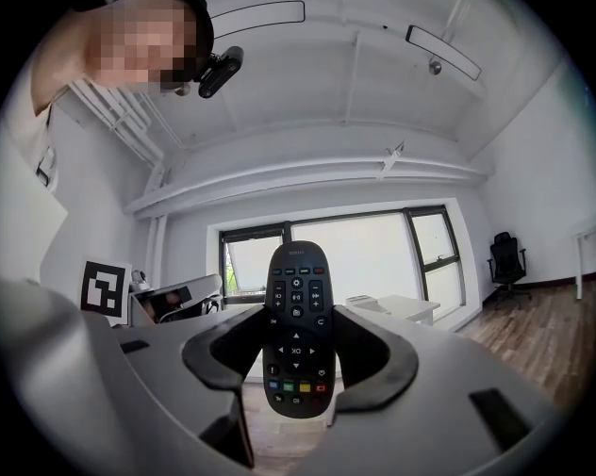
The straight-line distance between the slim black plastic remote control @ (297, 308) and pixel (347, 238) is 1.76m.
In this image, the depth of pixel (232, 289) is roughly 1.73m.
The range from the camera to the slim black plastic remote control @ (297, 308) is 0.10m.
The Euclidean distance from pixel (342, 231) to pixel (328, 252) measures 0.33m.
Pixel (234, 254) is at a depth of 1.87m.
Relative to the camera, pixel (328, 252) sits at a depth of 1.72m.
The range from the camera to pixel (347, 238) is 1.75m.
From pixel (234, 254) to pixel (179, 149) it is 2.01m.
